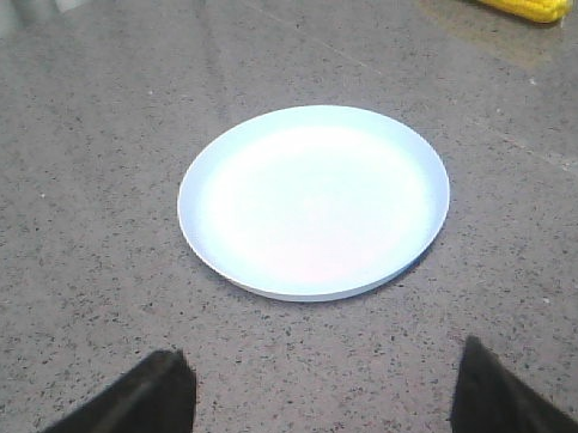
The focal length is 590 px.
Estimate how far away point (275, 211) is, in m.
0.407
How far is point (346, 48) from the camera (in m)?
0.546
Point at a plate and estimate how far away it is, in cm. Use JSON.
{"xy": [314, 202], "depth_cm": 41.1}
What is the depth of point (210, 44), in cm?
56.7
